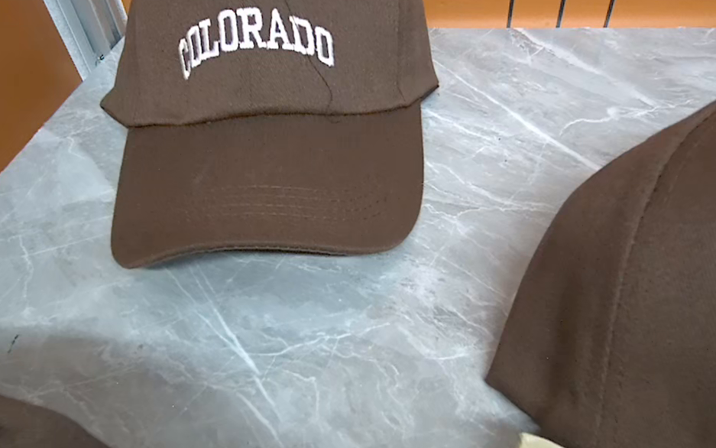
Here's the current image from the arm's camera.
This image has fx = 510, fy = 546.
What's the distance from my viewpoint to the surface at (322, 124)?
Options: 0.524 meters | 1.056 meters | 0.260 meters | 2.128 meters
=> 0.260 meters
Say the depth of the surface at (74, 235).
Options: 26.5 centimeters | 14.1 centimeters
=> 26.5 centimeters
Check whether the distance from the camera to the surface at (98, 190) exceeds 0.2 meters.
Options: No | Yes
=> Yes
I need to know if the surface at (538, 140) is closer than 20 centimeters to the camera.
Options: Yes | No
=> No
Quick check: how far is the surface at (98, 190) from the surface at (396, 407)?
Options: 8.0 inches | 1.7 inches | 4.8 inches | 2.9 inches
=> 8.0 inches
